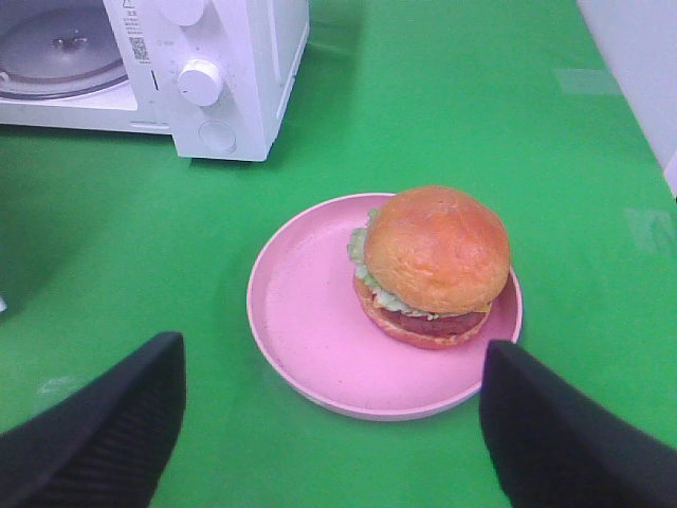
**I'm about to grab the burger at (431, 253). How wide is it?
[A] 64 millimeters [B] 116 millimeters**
B

